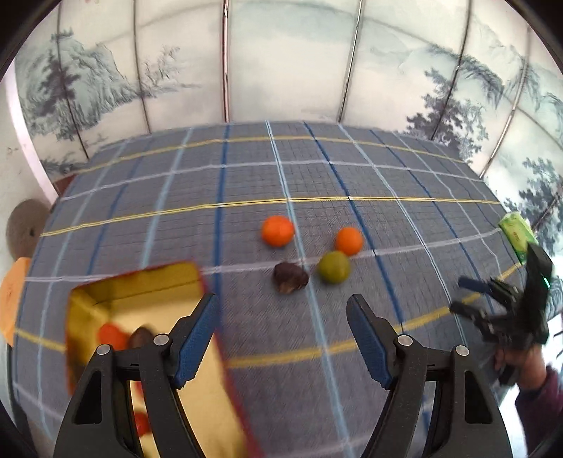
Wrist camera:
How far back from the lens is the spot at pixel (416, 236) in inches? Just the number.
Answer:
12.1
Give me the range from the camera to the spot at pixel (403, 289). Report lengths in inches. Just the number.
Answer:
9.8
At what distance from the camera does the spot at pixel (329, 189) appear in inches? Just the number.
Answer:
14.0
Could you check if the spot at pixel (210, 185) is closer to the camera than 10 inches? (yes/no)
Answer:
No.
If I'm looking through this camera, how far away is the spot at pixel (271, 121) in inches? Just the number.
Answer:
20.9
